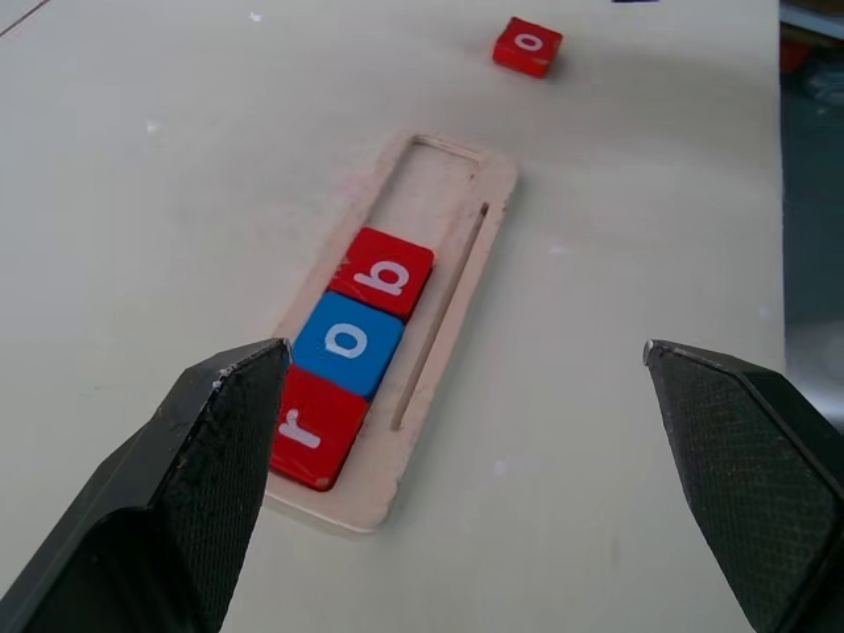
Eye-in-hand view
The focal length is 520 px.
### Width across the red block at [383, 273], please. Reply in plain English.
It measures about 32 millimeters.

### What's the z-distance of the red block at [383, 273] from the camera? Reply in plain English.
Its depth is about 198 millimeters.

